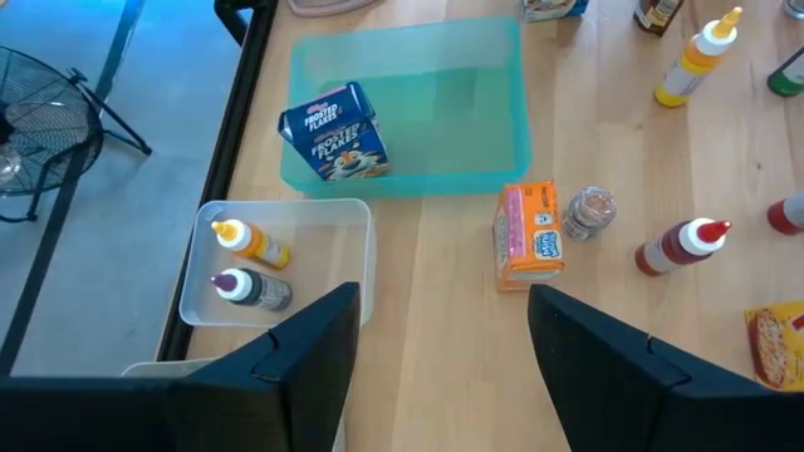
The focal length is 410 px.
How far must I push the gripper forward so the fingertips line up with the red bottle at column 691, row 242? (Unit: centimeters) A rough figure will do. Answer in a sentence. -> It's 20 centimeters.
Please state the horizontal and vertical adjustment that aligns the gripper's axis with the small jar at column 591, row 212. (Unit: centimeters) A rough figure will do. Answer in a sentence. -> The alignment correction needed for the small jar at column 591, row 212 in the gripper's own frame is 16 centimeters right and 6 centimeters down.
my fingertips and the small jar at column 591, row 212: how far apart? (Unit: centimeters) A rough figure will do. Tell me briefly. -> 31 centimeters away.
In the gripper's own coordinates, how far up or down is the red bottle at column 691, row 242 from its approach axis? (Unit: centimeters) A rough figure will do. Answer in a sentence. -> For the arm to point straight at the red bottle at column 691, row 242, its up/down shift in the gripper's own frame is 6 centimeters down.
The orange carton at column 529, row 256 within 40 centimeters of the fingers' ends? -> yes
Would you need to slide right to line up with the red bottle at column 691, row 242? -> yes
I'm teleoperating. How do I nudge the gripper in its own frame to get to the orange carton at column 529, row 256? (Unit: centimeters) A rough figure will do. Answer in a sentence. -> It's 8 centimeters right, 7 centimeters down and 18 centimeters forward in the gripper's frame.
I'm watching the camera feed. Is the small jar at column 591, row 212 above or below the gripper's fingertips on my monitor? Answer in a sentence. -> In the photo, the small jar at column 591, row 212 is above the gripper's fingertips.
